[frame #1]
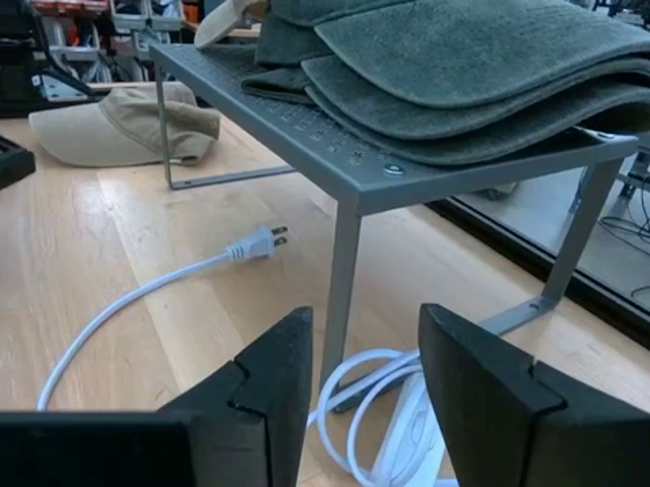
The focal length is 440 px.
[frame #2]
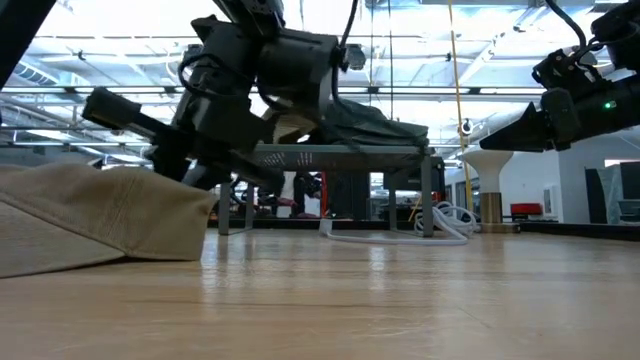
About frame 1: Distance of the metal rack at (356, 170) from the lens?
7.5 inches.
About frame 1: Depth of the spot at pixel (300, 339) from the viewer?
3.3 inches.
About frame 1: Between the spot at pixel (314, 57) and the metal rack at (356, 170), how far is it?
4.1 inches.
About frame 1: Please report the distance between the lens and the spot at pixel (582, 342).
12.6 inches.
